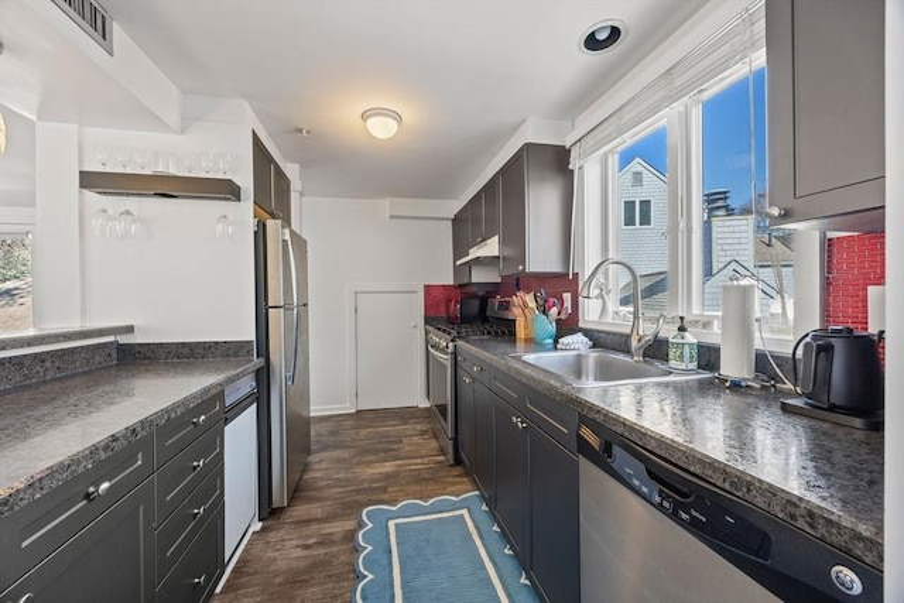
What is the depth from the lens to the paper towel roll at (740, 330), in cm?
123.2
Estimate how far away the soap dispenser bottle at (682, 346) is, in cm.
147.2
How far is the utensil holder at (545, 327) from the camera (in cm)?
246.9
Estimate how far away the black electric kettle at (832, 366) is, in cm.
87.6
